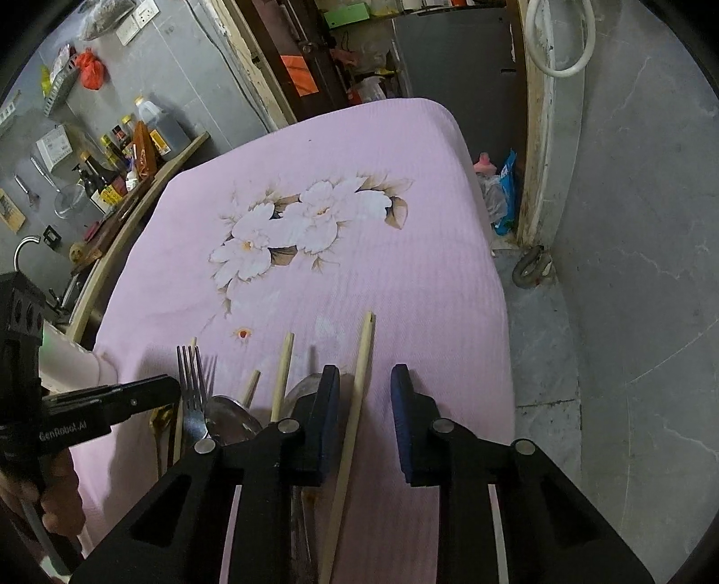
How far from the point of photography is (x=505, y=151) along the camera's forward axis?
93.9 centimetres

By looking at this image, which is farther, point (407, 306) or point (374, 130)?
point (374, 130)

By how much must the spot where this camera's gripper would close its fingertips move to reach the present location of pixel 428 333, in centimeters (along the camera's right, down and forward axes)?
(3.3, -2.1, 0.5)

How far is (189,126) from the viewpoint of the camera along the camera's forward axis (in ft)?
1.935

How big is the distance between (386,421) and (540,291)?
96.5 centimetres

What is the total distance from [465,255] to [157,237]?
0.397 metres

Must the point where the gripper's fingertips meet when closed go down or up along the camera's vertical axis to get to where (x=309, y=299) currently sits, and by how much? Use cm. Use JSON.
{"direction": "up", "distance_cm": 3.9}

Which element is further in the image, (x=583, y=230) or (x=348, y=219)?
(x=583, y=230)

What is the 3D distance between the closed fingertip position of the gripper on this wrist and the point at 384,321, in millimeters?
33

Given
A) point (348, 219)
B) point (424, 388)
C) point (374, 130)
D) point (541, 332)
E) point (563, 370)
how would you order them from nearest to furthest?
point (424, 388) → point (348, 219) → point (374, 130) → point (563, 370) → point (541, 332)

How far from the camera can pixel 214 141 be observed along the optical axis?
25.80 inches

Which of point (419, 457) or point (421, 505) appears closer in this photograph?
point (419, 457)

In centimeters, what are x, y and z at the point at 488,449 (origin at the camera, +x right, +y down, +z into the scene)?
(3.7, 4.3, 6.6)

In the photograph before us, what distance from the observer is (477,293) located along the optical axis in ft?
0.461

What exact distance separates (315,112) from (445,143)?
129.6 cm

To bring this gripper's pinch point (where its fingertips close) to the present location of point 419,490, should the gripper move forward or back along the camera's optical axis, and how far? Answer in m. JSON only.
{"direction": "back", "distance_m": 0.033}

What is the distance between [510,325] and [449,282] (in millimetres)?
819

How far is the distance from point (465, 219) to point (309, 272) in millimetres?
109

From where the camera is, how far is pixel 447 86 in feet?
2.400

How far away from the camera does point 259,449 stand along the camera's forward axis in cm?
6.7

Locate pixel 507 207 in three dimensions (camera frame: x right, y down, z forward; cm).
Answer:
(56.7, -37.3, 92.1)

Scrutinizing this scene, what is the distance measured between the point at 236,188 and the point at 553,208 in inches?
36.27

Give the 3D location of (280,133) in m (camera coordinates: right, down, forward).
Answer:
(-0.114, -0.241, 0.328)

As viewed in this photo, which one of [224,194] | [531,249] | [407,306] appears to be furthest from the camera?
[531,249]

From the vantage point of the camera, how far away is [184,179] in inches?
14.69

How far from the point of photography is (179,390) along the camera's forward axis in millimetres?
154

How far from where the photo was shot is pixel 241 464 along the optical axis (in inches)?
2.50
